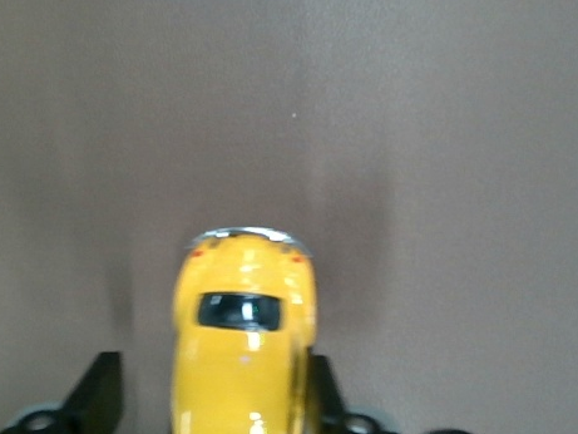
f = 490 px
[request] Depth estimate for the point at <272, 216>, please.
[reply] 17.4 centimeters
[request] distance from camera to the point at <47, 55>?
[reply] 17.1 centimeters
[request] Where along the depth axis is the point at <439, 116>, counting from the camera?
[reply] 17.2 centimeters
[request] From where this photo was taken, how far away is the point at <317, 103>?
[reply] 17.1 centimeters
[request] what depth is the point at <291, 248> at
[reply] 16.0 centimeters
